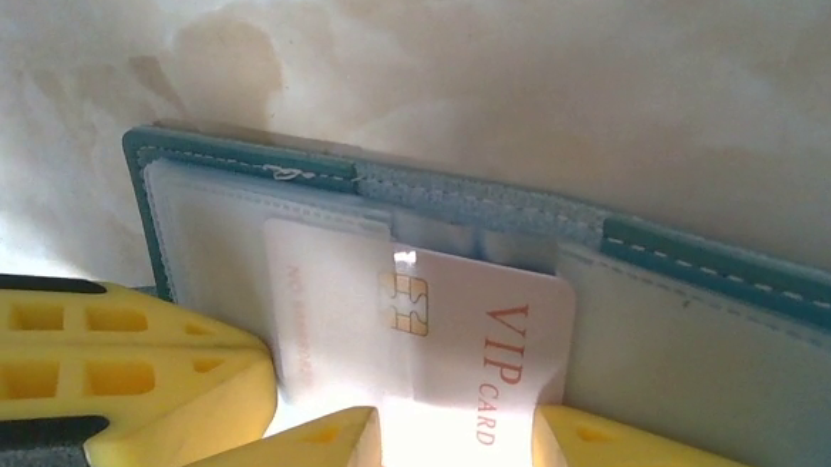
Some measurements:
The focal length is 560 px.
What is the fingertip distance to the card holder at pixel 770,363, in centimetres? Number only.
4.8
